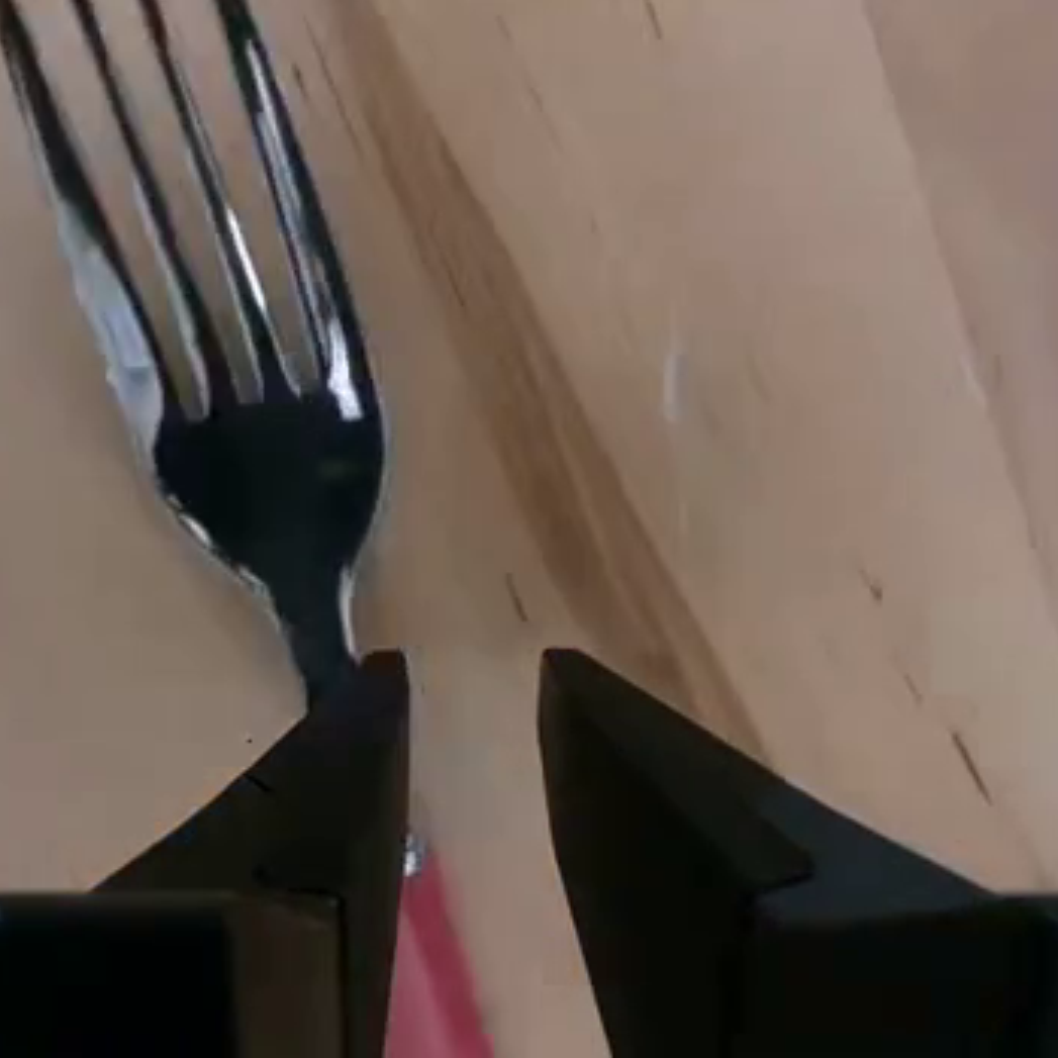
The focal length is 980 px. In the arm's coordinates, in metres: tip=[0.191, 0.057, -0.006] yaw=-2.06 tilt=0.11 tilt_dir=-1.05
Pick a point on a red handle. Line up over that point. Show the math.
Red handle: pixel (435, 944)
Spot straight below the gripper: (475, 658)
Error right in the picture: about -0.005 m
Error up in the picture: about -0.039 m
Picture right, in the arm's axes = (cos(yaw), sin(yaw)) = (cos(-2.06), sin(-2.06)) = (-0.470, -0.883)
Picture up, in the arm's axes = (-sin(yaw), cos(yaw)) = (0.883, -0.470)
Move = error right * picture right + error up * picture up = -0.005 * (-0.470, -0.883) + (-0.039) * (0.883, -0.470) = (-0.032, 0.023) m
Target = tip + move = (0.191, 0.057) + (-0.032, 0.023) = (0.159, 0.080) m
Length of the move = sqrt((-0.032)^2 + 0.023^2) = 0.039 m
Lined up to begin with (within 0.02 m)? 0.039 >= 0.02, so no
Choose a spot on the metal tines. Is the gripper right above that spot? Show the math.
Metal tines: pixel (247, 292)
Spot straight below the gripper: (475, 658)
Error right in the picture: about -0.026 m
Error up in the picture: about 0.043 m
Picture right, in the arm's axes = (cos(yaw), sin(yaw)) = (cos(-2.06), sin(-2.06)) = (-0.470, -0.883)
Picture up, in the arm's axes = (-sin(yaw), cos(yaw)) = (0.883, -0.470)
Move = error right * picture right + error up * picture up = -0.026 * (-0.470, -0.883) + 0.043 * (0.883, -0.470) = (0.050, 0.003) m
Target = tip + move = (0.191, 0.057) + (0.050, 0.003) = (0.241, 0.060) m
Length of the move = sqrt(0.050^2 + 0.003^2) = 0.050 m
Lined up (within 0.02 m)? 0.050 >= 0.02, so no
